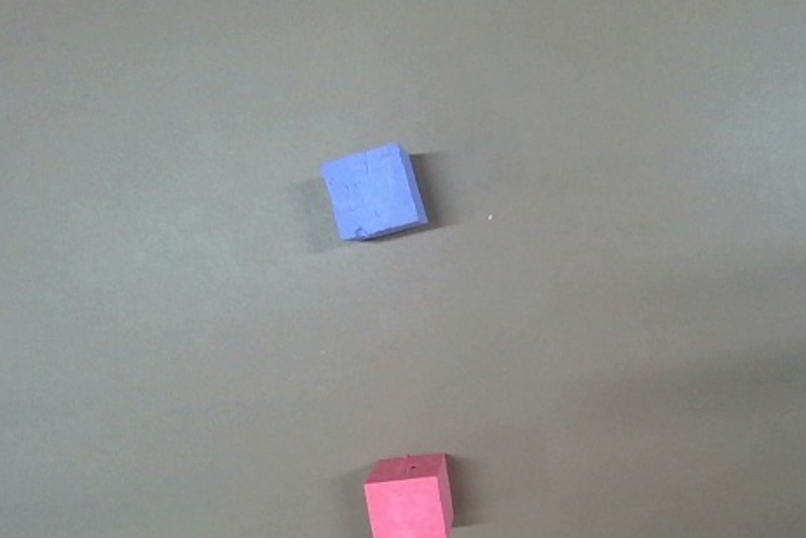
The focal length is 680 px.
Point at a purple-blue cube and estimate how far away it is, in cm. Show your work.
Location: (374, 191)
Edge pixels: (332, 205), (416, 181)
Span in pixels = sqrt((416 - 332)**2 + (205 - 181)**2) = 87 px
Physical span ~ 6.5 cm
Depth = focal length * physical span / span in pixels = 680 * 6.5 / 87 = 50.8 cm
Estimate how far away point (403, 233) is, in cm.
56.7
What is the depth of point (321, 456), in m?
0.598
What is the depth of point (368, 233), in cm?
51.0
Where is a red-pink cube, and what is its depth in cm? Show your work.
Location: (405, 488)
Edge pixels: (369, 507), (448, 497)
Span in pixels = sqrt((448 - 369)**2 + (507 - 497)**2) = 80 px
Physical span ~ 6.4 cm
Depth = focal length * physical span / span in pixels = 680 * 6.4 / 80 = 54.4 cm
